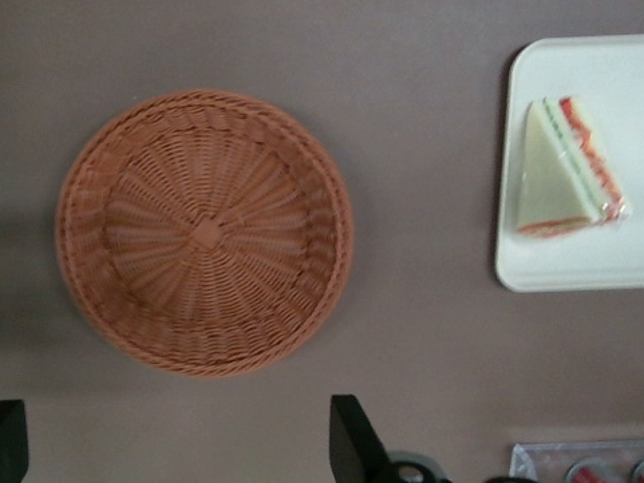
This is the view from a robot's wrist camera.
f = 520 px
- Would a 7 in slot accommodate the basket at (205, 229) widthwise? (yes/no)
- No.
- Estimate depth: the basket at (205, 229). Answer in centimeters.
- About 55.3 cm.
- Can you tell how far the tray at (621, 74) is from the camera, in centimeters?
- About 52.5 cm.
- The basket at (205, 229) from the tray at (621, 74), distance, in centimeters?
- About 45.4 cm.
